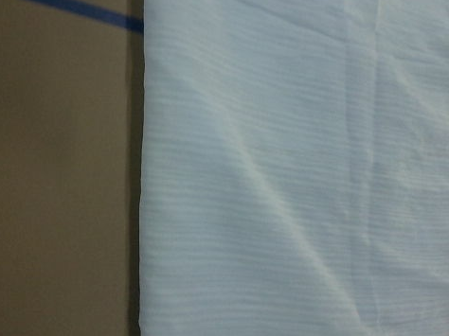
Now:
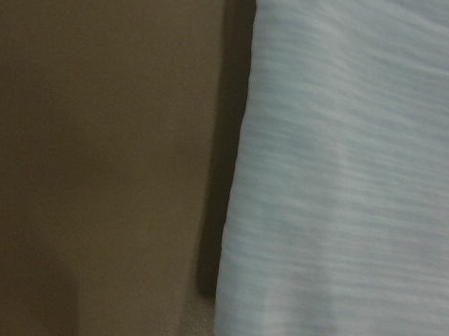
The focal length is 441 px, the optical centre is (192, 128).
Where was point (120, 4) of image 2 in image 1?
[56, 330]
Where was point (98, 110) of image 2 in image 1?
out of view
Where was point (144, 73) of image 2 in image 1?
out of view
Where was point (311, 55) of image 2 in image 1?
[176, 335]
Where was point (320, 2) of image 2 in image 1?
[179, 298]
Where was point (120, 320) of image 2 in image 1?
out of view
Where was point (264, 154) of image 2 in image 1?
out of view
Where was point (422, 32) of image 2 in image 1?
[243, 293]
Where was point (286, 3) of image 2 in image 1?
[158, 308]
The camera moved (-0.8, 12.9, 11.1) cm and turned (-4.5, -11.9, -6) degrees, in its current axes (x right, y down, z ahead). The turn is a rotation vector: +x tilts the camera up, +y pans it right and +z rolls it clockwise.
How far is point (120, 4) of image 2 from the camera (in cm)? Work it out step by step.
Same point in image 1: (56, 330)
Lens distortion: small
With the camera's turn undone = (56, 330) rotated by (4.5, 11.9, 6) degrees = (137, 272)
Shift in y = 272 - 4 = 268 px
Pixels from centre = 272 - 128 = 144 px
Depth = (focal length × move down - pixels from centre × move ahead) / shift = (441 × 12.9 - 144 × 11.1) / 268 = (5688.9 - 1598.4) / 268 = 4090.5 / 268 = 15.3 cm
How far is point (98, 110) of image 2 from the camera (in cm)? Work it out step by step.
Same point in image 1: out of view, so can't triangulate
Depth by eye ≈ 15.1 cm
